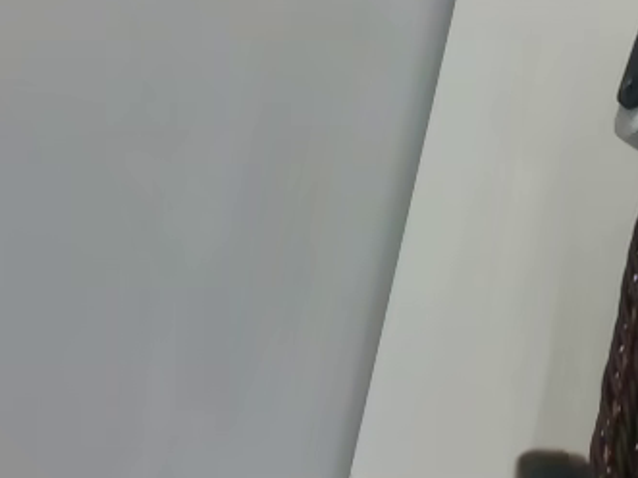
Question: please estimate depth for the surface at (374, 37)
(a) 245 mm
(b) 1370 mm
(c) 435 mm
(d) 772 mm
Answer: d

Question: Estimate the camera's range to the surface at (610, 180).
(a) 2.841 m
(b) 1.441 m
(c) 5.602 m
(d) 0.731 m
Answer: d

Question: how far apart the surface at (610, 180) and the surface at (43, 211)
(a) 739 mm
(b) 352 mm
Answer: b

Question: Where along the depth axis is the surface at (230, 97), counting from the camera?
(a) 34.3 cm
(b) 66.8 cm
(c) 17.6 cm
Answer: b

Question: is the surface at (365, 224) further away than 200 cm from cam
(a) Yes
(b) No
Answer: b

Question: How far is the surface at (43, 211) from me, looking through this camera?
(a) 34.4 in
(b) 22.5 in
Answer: b

